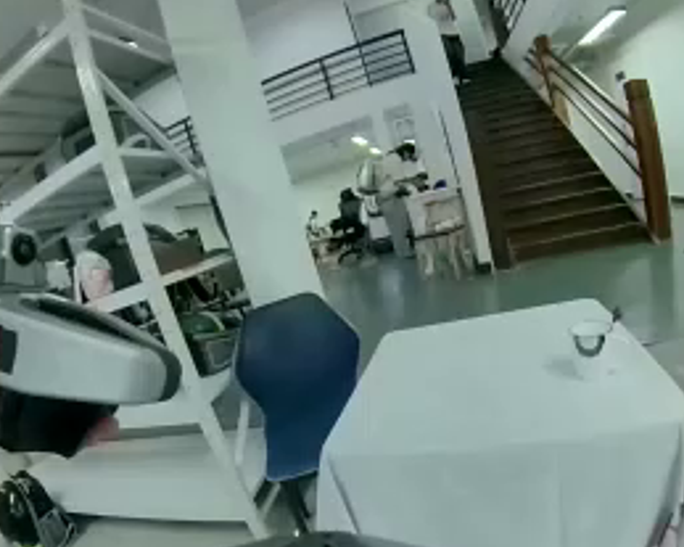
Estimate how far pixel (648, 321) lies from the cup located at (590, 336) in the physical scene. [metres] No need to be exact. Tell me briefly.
Estimated: 1.4 m.
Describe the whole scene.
A table with a white cloth and a small cup on it stands at the front right, with a dark blue chair beside it. White metal shelves holding various items are on the left, along with part of a grey and black device. Further back, a person stands near a desk area, and dark stairs lead up to a railed upper level where another person can be seen.
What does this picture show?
It shows a large indoor room with a cloth-covered table, a blue chair, metal shelving and a staircase.
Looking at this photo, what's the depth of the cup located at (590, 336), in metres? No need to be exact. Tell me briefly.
About 0.6 m.
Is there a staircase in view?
Yes, there is.
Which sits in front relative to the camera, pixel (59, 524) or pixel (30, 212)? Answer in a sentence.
I'd say pixel (30, 212).
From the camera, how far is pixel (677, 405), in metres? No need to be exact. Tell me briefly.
Looks like 0.5 m.
